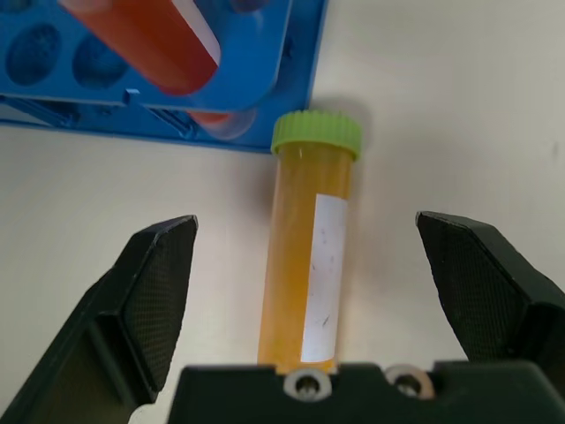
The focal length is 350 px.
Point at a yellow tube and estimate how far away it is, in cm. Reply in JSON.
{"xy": [298, 324], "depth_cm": 12.6}
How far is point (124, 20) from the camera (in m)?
0.085
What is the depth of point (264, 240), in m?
0.159
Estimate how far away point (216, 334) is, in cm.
15.8
